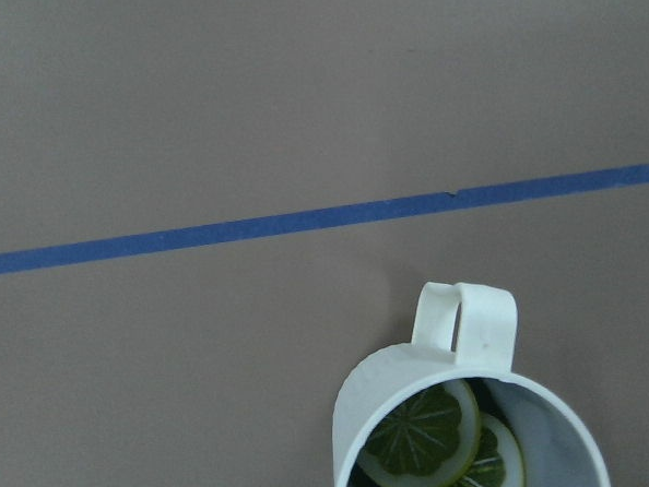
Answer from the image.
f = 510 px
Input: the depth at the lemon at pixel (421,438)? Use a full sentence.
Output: The range from the camera to the lemon at pixel (421,438) is 20.5 centimeters.
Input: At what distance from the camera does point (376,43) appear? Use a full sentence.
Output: From the viewpoint of this photo, point (376,43) is 24.5 centimeters away.
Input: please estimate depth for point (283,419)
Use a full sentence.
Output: From the viewpoint of this photo, point (283,419) is 23.5 centimeters away.
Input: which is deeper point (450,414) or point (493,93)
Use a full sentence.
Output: When point (450,414) and point (493,93) are compared by camera distance, the farther is point (493,93).
